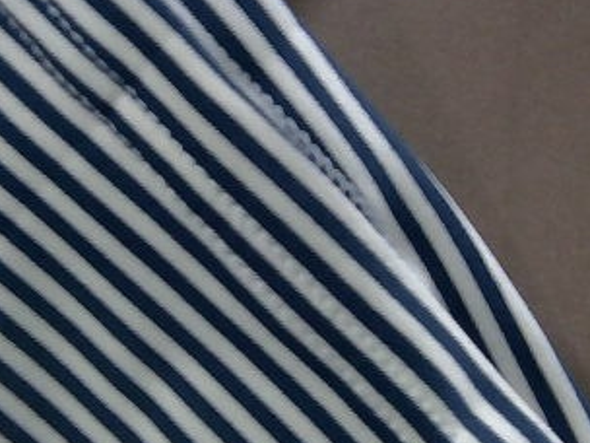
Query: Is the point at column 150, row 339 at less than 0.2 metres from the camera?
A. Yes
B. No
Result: A. Yes
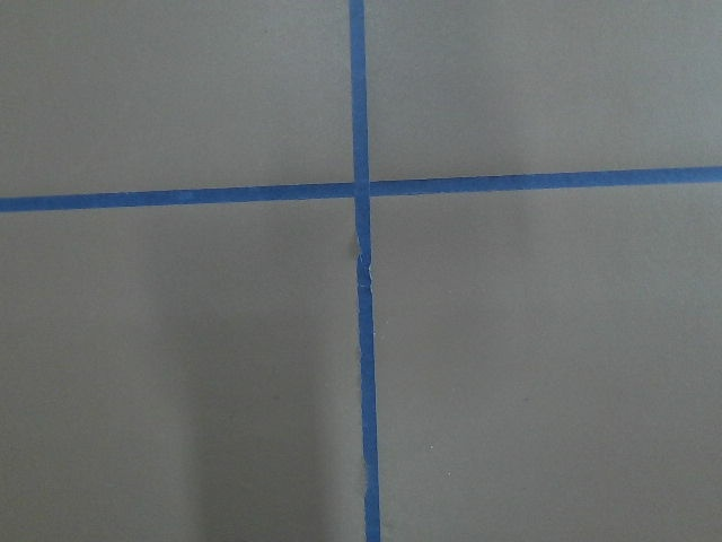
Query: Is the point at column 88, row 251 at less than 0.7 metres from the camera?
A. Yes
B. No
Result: A. Yes
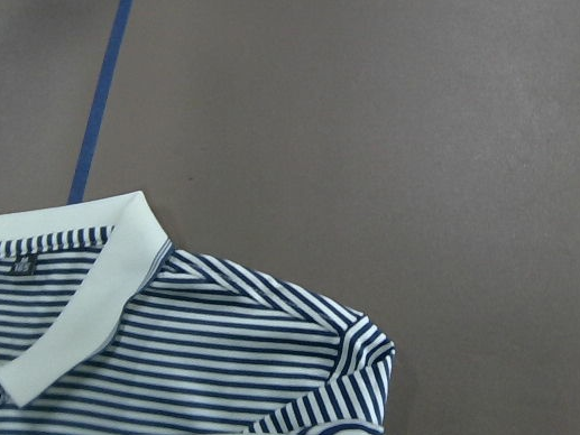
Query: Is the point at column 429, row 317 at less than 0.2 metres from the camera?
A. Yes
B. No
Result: B. No
